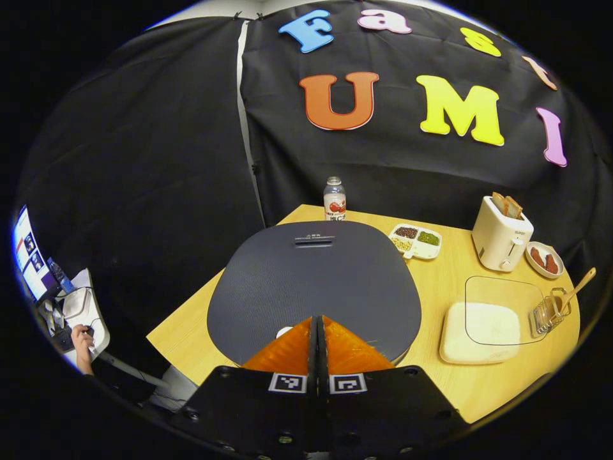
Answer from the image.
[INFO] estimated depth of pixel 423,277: 39.6 cm
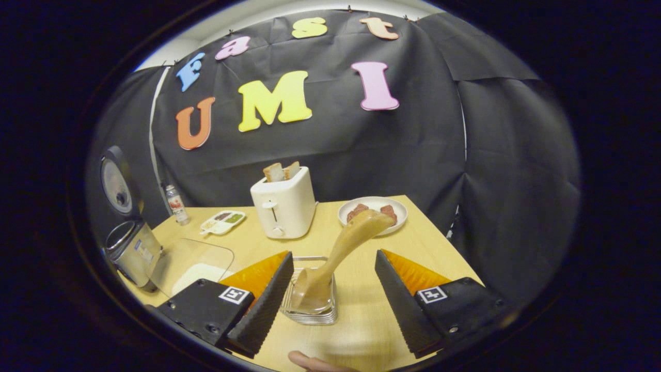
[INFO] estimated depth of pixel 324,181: 71.6 cm
